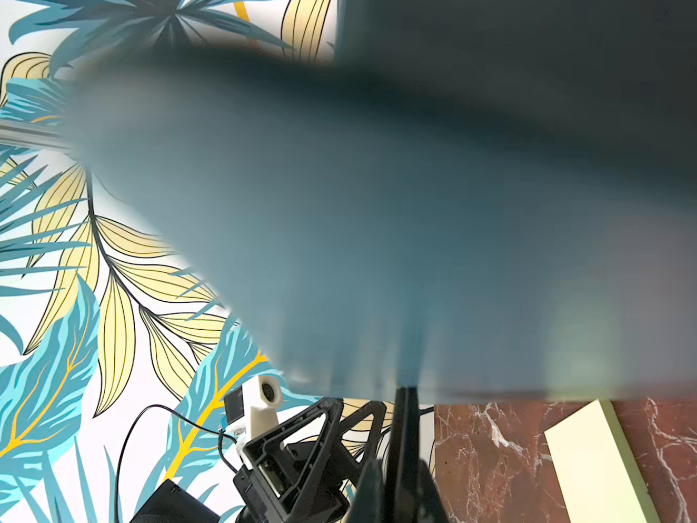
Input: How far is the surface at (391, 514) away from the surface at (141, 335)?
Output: approx 73.5 cm
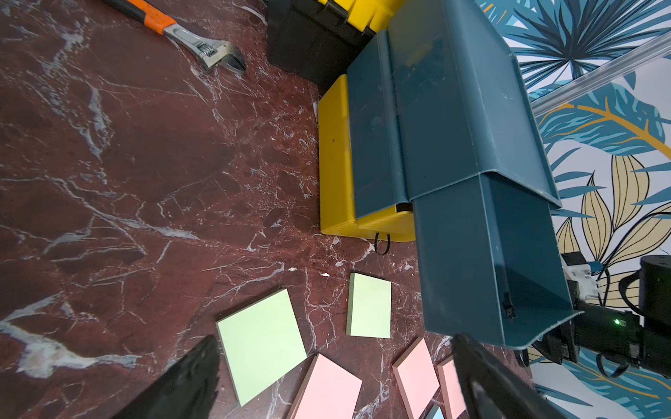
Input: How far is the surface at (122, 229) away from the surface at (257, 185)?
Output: approx 13.4 cm
